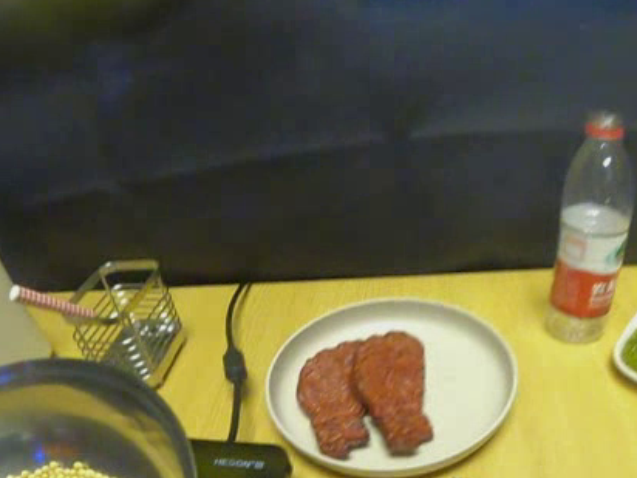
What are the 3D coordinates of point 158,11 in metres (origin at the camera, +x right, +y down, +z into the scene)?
(-0.162, -0.269, 0.442)

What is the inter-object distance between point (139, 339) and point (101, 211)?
0.214 m

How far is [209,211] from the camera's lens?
56.1 cm

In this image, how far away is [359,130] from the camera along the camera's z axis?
0.504 m

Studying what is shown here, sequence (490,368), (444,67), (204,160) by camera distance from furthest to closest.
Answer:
(204,160) → (444,67) → (490,368)

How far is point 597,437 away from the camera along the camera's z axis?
317mm

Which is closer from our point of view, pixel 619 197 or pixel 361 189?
pixel 619 197

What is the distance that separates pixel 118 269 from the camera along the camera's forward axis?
1.643 ft

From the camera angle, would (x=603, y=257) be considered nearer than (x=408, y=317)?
Yes

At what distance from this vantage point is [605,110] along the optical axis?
44.5 centimetres

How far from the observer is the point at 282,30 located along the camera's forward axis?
45.7 centimetres

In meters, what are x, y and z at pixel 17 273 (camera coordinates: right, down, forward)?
(-0.412, 0.042, 0.589)

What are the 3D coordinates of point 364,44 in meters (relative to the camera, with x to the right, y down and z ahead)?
(0.044, -0.220, 0.455)

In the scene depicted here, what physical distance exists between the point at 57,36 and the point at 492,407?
1.959 ft

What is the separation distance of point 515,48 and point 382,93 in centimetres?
14.6

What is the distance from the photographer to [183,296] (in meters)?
0.614

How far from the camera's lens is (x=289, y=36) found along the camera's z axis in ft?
1.508

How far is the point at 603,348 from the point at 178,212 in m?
0.488

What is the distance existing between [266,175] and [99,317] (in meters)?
0.246

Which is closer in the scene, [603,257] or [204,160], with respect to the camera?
[603,257]

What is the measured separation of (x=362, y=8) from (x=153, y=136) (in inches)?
10.52

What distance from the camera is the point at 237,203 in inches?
21.88

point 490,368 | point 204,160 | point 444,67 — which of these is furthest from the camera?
point 204,160
